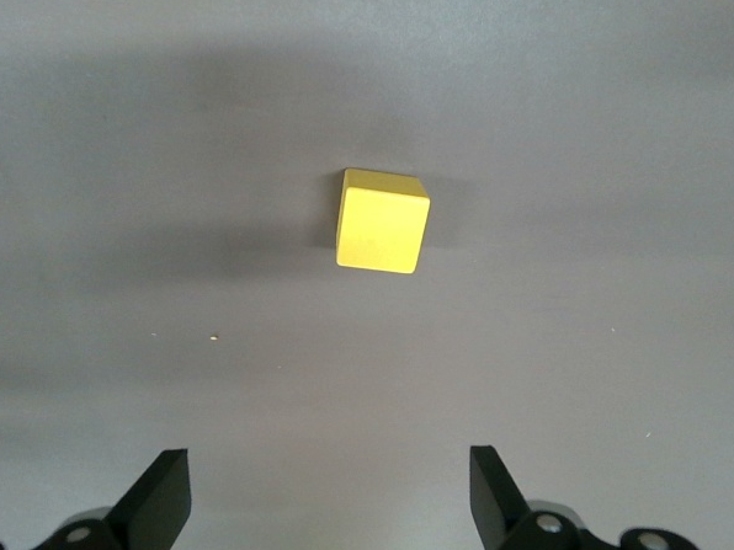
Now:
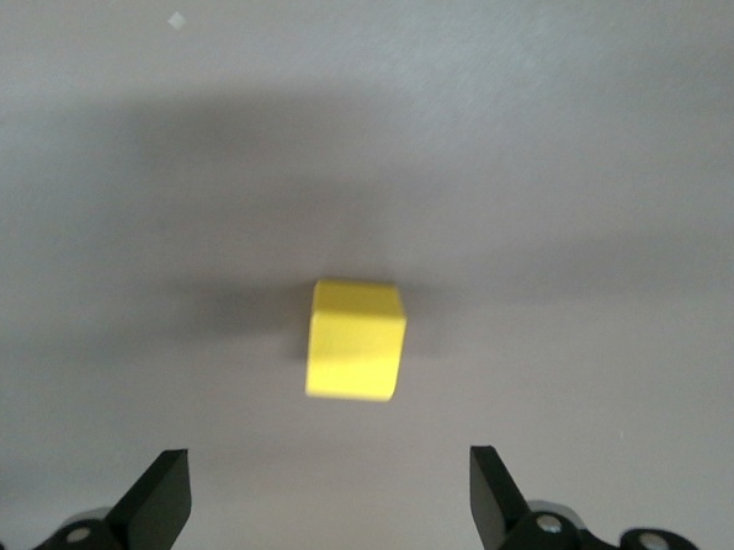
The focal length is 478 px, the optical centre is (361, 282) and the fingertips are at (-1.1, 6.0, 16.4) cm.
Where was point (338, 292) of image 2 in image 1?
[367, 175]
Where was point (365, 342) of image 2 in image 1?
[391, 218]
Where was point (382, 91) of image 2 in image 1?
out of view
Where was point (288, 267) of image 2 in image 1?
[320, 155]
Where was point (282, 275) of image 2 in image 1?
[314, 162]
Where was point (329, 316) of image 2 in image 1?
[359, 193]
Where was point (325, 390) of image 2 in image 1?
[353, 262]
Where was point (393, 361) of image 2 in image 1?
[417, 236]
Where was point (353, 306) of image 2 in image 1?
[381, 187]
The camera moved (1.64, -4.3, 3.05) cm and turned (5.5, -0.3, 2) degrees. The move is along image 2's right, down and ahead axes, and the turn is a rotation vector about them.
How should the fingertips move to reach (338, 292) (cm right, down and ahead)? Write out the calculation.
Match in image 1: (367, 175)
Lens distortion: small
Without the rotation = (367, 175) rotated by (-5.5, 0.3, -2) degrees = (367, 222)
Parallax in y = 222 - 292 = -70 px
Pixels from centre = 222 - 282 = -60 px
Depth = (focal length * move down - pixels from centre * move ahead) / parallax = (478 * (-4.3) - (-60) * 3.05) / (-70) = (-2055.4 - (-183)) / (-70) = -1872.4 / (-70) = 26.7 cm
Right of the camera = (x - centre x) * depth / focal length = (338 - 361) * 26.7 / 478 = -1.3 cm
Down from the camera = (y - centre y) * depth / focal length = (292 - 282) * 26.7 / 478 = 0.6 cm
Offset = (right, down, depth) - fingertips = (-1.3, 0.6, 26.7) - (-1.1, 6.0, 16.4) = (-0.2, -5.4, 10.3) cm
Between the fingers? no
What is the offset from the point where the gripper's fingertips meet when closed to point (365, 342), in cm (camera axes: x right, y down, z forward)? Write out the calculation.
Match in image 1: (391, 218)
Lens distortion: small
Without the rotation = (391, 218) rotated by (-5.5, 0.3, -2) degrees = (392, 263)
Parallax in y = 263 - 342 = -79 px
Pixels from centre = 263 - 282 = -19 px
Depth = (focal length * move down - pixels from centre * move ahead) / parallax = (478 * (-4.3) - (-19) * 3.05) / (-79) = (-2055.4 - (-57.95)) / (-79) = -1997.45 / (-79) = 25.3 cm
Right of the camera = (x - centre x) * depth / focal length = (365 - 361) * 25.3 / 478 = 0.2 cm
Down from the camera = (y - centre y) * depth / focal length = (342 - 282) * 25.3 / 478 = 3.2 cm
Offset = (right, down, depth) - fingertips = (0.2, 3.2, 25.3) - (-1.1, 6.0, 16.4) = (1.3, -2.8, 8.9) cm
Between the fingers? no
